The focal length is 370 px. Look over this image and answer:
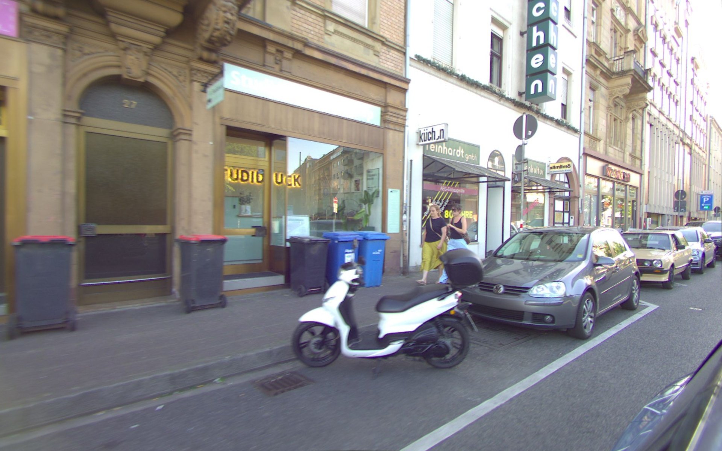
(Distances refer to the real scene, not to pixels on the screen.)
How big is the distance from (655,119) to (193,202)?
30100 mm

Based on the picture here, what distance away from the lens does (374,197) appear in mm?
8817

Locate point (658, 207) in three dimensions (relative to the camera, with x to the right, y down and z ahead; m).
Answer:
(20.71, -0.91, 25.57)

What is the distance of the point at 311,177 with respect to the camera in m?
11.3

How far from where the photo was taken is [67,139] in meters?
4.87

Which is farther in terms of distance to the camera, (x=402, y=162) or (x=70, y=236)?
(x=402, y=162)

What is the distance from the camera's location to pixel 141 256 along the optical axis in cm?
576

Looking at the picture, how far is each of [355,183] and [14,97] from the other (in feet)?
19.7

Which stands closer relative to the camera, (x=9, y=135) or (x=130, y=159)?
(x=9, y=135)

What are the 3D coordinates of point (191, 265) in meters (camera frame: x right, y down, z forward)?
(-2.34, 0.61, 5.32)

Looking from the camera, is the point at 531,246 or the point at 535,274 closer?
the point at 535,274

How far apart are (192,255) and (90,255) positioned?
1467 mm

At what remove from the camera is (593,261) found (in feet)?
17.3

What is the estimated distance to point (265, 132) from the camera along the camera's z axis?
721 centimetres

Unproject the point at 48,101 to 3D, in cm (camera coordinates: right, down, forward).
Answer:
(-388, -145, 471)

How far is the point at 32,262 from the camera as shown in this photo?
4.09 metres

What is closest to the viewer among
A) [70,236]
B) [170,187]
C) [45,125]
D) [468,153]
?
[70,236]

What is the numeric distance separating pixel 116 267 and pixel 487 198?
9.80 m

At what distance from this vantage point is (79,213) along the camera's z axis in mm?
5241

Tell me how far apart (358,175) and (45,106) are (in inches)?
260

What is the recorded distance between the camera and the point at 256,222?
28.1 ft

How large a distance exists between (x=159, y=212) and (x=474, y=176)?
882 cm

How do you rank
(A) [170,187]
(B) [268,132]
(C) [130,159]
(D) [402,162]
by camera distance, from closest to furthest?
(C) [130,159]
(A) [170,187]
(B) [268,132]
(D) [402,162]
